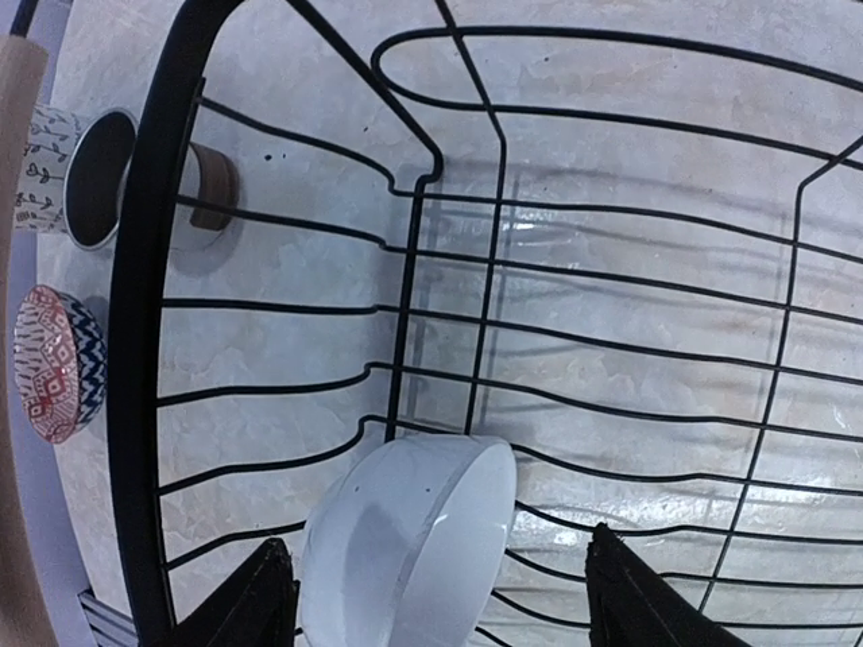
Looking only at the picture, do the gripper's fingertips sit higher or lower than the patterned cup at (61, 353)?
lower
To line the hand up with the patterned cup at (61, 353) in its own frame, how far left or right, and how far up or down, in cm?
left by 30.5, down by 7.0
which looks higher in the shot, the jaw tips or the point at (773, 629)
the jaw tips
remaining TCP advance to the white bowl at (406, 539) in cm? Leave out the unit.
2.1
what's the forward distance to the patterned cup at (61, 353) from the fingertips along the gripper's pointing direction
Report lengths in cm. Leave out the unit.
20.6
